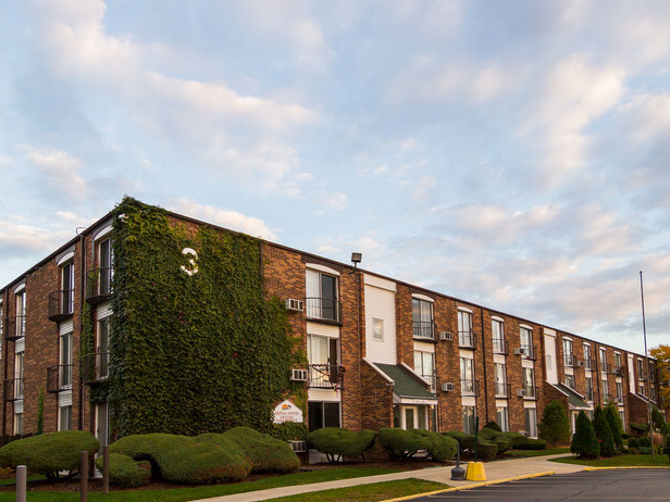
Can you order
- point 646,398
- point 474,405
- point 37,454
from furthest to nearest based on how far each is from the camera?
point 646,398
point 474,405
point 37,454

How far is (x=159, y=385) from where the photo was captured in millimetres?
23229

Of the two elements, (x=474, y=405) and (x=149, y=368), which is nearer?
(x=149, y=368)

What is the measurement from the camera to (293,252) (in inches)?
1140

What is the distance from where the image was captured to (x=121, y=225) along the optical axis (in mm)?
23909

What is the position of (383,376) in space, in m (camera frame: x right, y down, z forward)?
(2.00, 5.19, 29.81)

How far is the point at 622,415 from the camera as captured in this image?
60.3m

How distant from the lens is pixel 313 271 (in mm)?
30109

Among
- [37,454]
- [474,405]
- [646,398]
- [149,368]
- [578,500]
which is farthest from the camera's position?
[646,398]

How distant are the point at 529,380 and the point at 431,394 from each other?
1576 cm

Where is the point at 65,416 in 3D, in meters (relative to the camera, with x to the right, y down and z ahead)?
(-10.02, 6.20, 27.58)

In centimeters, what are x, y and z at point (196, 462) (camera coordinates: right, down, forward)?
(-358, 549, 1898)

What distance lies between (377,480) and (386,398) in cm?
984

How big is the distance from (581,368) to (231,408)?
117 ft

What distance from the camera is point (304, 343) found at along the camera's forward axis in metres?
28.4

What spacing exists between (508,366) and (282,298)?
20068 millimetres

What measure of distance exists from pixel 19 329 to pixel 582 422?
2545 centimetres

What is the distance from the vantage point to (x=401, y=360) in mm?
33339

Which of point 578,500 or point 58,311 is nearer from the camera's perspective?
point 578,500

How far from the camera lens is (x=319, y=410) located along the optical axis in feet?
94.9

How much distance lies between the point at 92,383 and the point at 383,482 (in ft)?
36.2

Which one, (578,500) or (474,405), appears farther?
(474,405)

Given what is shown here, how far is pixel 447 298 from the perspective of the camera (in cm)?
3768
